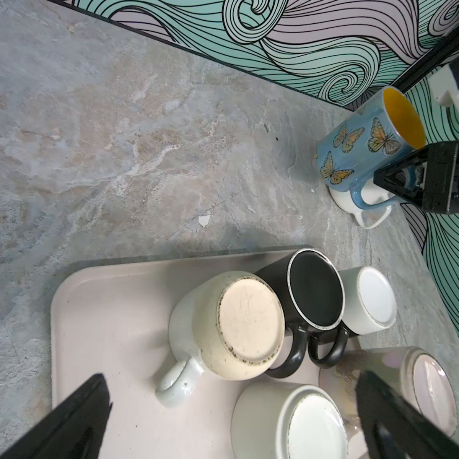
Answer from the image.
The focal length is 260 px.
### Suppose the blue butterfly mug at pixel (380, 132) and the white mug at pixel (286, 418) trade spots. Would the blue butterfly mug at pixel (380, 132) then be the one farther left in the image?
Yes.

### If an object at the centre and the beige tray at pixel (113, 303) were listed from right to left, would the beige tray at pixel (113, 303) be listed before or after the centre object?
After.

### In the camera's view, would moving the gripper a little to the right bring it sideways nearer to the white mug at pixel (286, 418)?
Yes.

